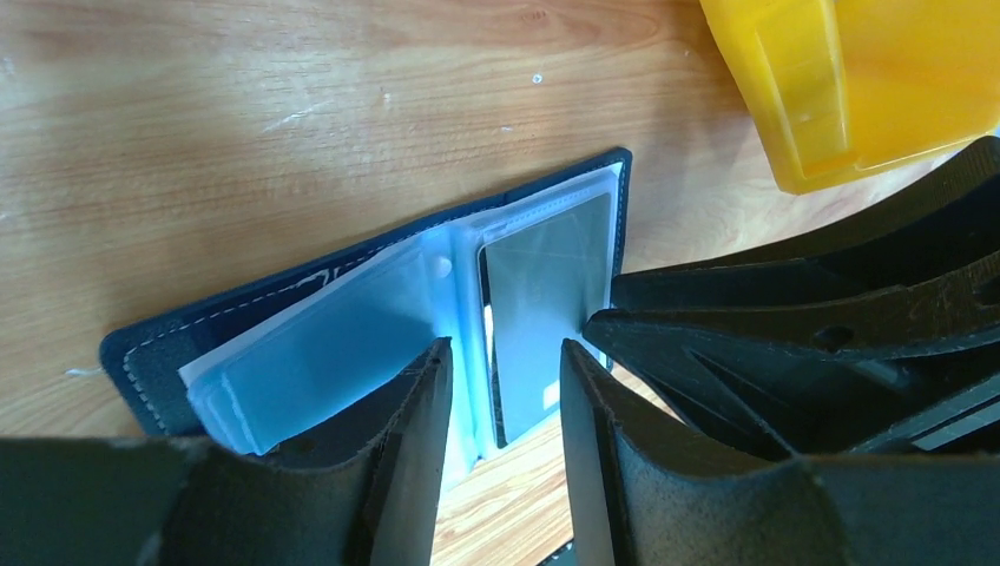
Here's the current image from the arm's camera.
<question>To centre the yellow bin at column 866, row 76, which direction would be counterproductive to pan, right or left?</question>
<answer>left</answer>
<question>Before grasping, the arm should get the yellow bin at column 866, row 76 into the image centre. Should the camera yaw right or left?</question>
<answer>right</answer>
